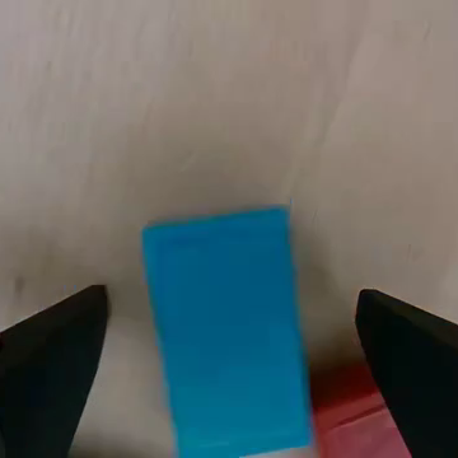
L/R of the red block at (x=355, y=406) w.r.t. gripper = Right
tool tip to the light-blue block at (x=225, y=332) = 12 mm
